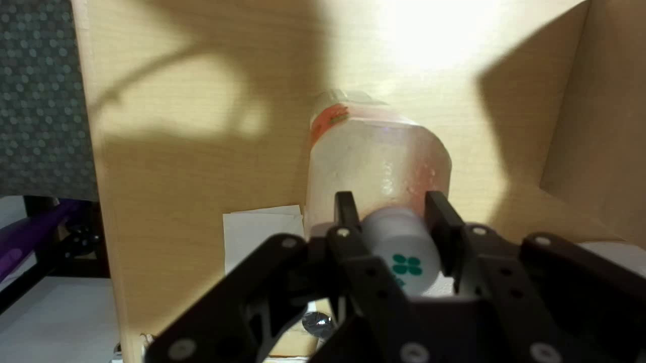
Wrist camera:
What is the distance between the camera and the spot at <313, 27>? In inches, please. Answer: 15.6 in
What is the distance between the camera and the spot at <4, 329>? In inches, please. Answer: 39.4 in
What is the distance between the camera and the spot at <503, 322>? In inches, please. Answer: 3.1 in
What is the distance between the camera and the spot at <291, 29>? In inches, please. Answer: 15.6 in
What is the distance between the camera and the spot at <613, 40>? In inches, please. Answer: 13.9 in
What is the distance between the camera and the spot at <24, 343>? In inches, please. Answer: 37.5 in
